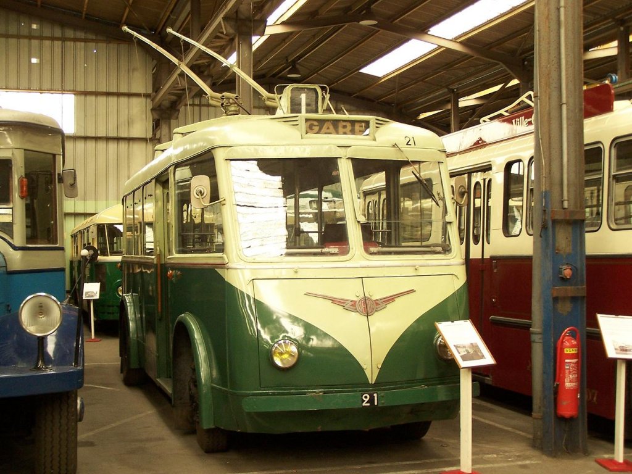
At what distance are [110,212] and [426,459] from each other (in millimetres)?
12720

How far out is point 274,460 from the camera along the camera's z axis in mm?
6168

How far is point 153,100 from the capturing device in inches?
991

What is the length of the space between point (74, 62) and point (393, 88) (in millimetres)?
10815

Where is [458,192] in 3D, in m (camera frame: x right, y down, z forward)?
(1.20, -0.37, 6.42)

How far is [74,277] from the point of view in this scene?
68.4 ft

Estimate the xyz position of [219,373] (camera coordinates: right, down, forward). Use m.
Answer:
(-0.73, 1.03, 5.80)

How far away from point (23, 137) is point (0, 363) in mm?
1999

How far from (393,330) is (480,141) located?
13.1 ft

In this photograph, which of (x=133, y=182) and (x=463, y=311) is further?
(x=133, y=182)

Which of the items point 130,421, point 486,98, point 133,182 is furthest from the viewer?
point 486,98

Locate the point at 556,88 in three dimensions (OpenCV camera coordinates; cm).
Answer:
(199, -123, 632)

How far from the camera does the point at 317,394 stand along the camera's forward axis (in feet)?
18.0

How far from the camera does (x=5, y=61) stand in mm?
25078

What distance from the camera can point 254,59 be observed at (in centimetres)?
2388

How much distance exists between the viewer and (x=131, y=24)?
25266mm

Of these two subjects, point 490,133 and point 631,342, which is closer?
point 631,342

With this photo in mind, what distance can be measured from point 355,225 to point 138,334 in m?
4.04

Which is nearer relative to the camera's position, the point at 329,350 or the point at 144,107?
the point at 329,350

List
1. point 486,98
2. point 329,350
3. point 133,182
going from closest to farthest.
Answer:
point 329,350
point 133,182
point 486,98

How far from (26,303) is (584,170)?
480 centimetres

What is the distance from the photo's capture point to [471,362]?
17.9 feet

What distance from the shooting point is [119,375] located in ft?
35.4
